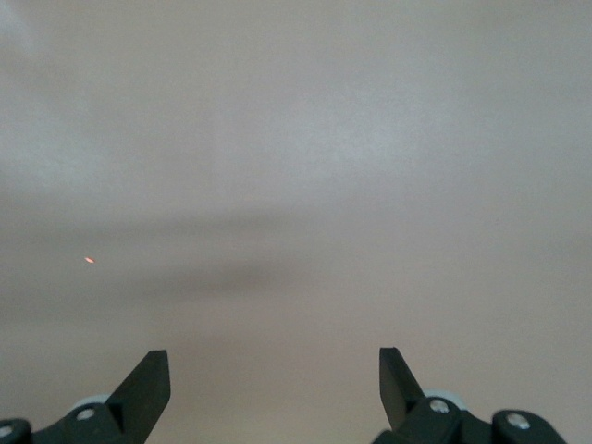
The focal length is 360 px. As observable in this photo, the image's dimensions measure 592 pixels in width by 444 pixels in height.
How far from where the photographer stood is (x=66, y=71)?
22.34 inches

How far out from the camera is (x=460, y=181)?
59.5 centimetres

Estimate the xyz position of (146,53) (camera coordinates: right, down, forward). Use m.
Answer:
(-0.241, -0.271, 0.564)

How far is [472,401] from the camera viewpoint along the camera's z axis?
65.6cm

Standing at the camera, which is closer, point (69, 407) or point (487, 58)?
point (487, 58)

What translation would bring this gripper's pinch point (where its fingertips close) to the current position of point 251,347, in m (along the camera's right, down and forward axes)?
(-0.074, 0.162, 0.475)

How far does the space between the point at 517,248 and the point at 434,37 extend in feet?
1.240

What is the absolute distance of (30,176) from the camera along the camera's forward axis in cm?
59.2

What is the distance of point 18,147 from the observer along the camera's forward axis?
0.585 m

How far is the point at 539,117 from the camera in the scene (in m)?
0.579

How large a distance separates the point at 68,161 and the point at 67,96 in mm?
104

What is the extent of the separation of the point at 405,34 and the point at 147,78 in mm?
416

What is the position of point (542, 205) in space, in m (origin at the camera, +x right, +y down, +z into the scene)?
(0.414, -0.030, 0.601)

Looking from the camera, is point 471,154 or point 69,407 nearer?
point 471,154

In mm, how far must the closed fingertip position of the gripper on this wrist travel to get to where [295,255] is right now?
450

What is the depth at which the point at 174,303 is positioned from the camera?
62.6cm

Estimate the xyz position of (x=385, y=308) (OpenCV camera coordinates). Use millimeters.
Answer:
(153, 150, 628)

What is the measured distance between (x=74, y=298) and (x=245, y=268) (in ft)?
1.011

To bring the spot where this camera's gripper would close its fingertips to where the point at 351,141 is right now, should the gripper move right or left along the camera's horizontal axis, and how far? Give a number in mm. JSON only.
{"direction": "right", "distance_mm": 97}

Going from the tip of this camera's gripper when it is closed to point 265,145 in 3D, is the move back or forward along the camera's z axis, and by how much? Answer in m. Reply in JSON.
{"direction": "forward", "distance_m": 0.422}

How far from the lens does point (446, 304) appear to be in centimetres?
62.8

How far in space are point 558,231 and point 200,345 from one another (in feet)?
2.146

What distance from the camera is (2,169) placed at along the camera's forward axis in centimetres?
59.0

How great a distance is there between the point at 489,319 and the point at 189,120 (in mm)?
620

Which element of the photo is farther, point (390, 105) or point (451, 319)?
point (451, 319)
